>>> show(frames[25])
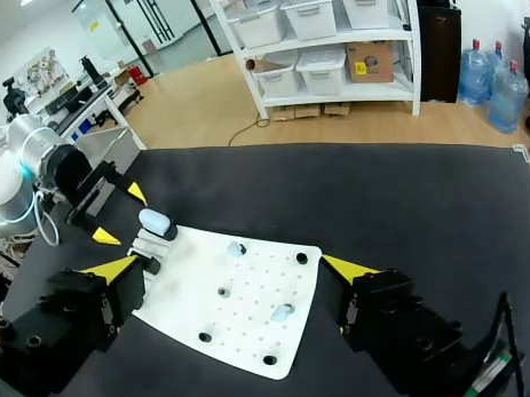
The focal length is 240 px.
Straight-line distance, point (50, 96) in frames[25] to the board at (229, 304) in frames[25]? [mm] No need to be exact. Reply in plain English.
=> The actual distance between point (50, 96) in frames[25] and the board at (229, 304) in frames[25] is close to 4252 mm.
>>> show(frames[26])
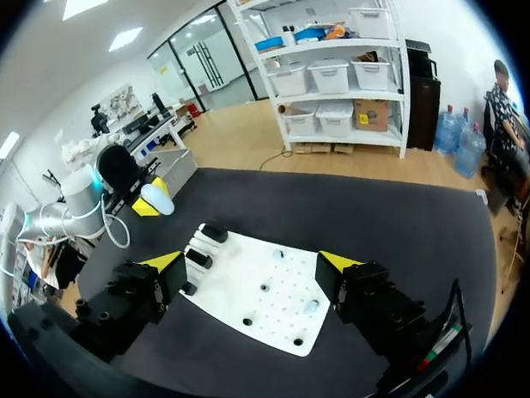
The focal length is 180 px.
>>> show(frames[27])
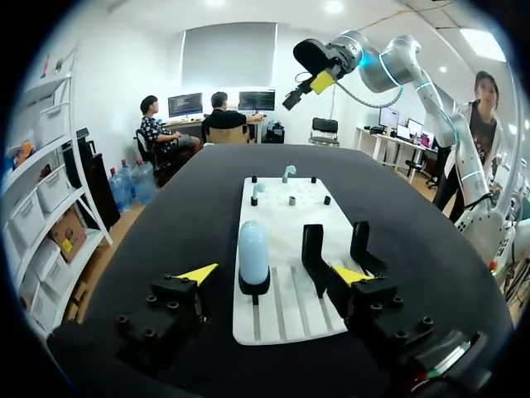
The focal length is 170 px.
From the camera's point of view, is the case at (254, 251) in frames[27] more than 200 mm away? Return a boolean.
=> false
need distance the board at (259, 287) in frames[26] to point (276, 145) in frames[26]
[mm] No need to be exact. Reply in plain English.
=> A straight line from the board at (259, 287) in frames[26] to point (276, 145) in frames[26] would be 1842 mm long.
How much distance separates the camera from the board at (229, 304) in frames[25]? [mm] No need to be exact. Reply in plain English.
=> The board at (229, 304) in frames[25] sits 265 mm from the camera.
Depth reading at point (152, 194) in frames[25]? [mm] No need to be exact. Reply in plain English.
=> Measured from the camera, point (152, 194) in frames[25] is 444 mm away.
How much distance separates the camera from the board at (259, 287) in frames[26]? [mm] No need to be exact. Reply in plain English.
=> Looking through the camera, the board at (259, 287) in frames[26] is about 260 mm away.
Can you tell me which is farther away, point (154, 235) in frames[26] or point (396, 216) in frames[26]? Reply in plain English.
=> Between point (154, 235) in frames[26] and point (396, 216) in frames[26], the greater distance from the camera belongs to point (154, 235) in frames[26].
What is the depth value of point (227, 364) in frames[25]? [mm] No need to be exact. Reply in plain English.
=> The camera sees point (227, 364) in frames[25] at a depth of 224 mm.
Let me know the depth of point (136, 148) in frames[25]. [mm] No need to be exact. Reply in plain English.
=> The camera sees point (136, 148) in frames[25] at a depth of 552 mm.
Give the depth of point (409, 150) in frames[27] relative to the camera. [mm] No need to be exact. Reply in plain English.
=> Point (409, 150) in frames[27] is at a depth of 2708 mm.
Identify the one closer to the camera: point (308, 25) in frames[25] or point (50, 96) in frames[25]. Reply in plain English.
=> Comparing point (308, 25) in frames[25] with point (50, 96) in frames[25], the nearer to the camera is point (308, 25) in frames[25].
